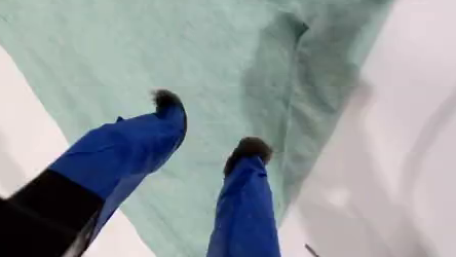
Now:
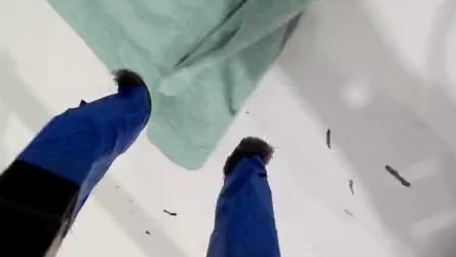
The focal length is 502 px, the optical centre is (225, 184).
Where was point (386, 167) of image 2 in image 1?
[313, 246]
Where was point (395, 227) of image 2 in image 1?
out of view
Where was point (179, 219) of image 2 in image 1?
out of view
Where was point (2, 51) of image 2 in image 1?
out of view
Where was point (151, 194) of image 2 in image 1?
out of view
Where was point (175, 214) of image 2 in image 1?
out of view
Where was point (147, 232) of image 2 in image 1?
out of view
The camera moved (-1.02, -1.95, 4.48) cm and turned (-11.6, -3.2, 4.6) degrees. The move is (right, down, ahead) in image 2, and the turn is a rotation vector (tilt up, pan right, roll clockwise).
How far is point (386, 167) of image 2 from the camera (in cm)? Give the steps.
Match in image 1: (313, 246)
Lens distortion: small
Without the rotation = (313, 246) rotated by (11.6, 3.2, -4.6) degrees = (343, 136)
Disparity in x = 343 - 386 = -43 px
Pixels from centre = 343 - 225 = 118 px
Depth = (focal length * move right - pixels from centre * move ahead) / disparity = (502 * (-1.02) - 118 * 4.48) / (-43) = (-512.04 - 528.64) / (-43) = -1040.68 / (-43) = 24.2 cm
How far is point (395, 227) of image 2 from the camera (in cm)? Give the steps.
Match in image 1: out of view, so can't triangulate
Estimated depth ~ 25.5 cm
